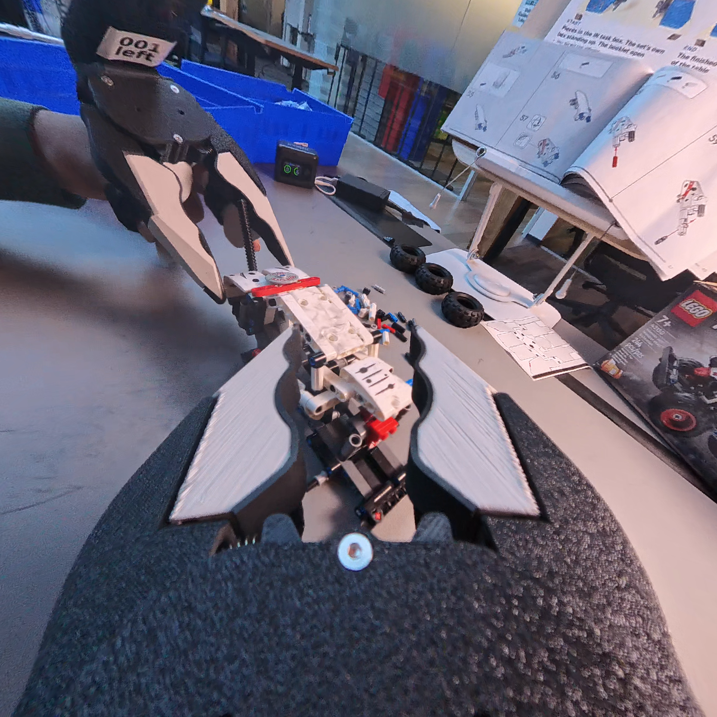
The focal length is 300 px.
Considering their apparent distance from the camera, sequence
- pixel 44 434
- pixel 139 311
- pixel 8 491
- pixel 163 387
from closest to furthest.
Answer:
pixel 8 491 → pixel 44 434 → pixel 163 387 → pixel 139 311

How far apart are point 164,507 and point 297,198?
0.576m

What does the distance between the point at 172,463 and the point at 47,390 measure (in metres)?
0.204

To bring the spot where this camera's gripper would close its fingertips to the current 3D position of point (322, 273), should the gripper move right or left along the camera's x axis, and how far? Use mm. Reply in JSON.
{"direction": "left", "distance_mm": 47}

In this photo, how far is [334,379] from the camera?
0.179 metres

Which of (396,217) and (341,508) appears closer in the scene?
(341,508)

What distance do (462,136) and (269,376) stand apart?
1.596 ft

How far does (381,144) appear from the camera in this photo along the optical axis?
4679 millimetres

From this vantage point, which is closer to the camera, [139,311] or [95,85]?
[95,85]

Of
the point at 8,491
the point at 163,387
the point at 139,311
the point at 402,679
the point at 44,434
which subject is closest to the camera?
the point at 402,679

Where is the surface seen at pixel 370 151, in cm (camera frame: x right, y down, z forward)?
(17.8, -304.8, 442.0)

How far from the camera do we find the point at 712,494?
1.015ft

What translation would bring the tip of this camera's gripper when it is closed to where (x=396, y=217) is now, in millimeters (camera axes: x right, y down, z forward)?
(78, -279, 471)

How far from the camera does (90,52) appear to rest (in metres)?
0.184

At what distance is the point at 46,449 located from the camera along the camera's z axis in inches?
6.85

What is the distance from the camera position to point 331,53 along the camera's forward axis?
187.49 inches

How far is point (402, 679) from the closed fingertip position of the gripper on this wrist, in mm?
127

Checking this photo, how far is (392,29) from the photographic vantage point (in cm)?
389.0

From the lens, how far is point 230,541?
0.060 metres

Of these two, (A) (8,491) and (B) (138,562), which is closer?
(B) (138,562)

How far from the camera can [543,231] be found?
10.780ft

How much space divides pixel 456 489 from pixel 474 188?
5301mm

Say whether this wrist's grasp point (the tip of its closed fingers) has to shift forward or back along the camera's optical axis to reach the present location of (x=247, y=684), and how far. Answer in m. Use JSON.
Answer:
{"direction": "back", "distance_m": 0.114}

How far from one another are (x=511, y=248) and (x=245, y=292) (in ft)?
11.142

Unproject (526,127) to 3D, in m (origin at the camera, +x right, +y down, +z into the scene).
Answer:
(0.209, -0.288, 0.375)

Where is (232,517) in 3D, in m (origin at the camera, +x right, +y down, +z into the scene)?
(-0.026, 0.033, 0.062)

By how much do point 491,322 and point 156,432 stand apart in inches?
15.86
